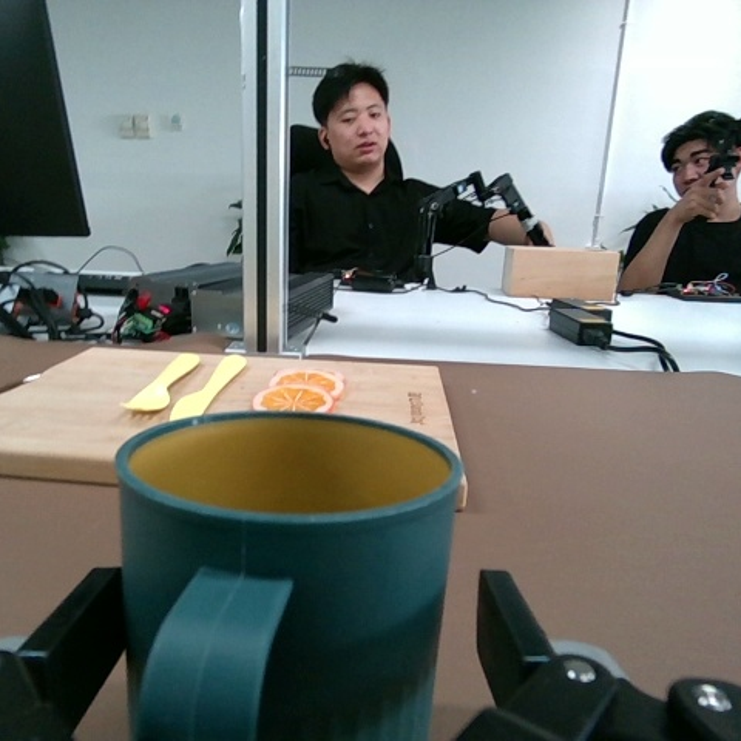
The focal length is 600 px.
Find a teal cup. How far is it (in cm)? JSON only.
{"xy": [287, 536], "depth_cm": 10.5}
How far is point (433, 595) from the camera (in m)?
0.121
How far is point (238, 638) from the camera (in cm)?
9.4
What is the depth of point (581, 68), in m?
2.899
